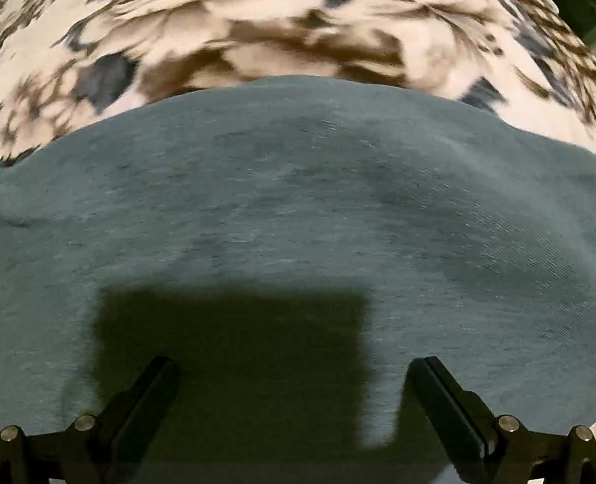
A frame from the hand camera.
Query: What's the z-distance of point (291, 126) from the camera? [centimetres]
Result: 11.5
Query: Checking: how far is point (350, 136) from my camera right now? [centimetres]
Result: 11.4
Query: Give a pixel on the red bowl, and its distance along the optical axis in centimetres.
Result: Not in this picture.
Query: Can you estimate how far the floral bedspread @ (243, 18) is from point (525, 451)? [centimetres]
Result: 21.5
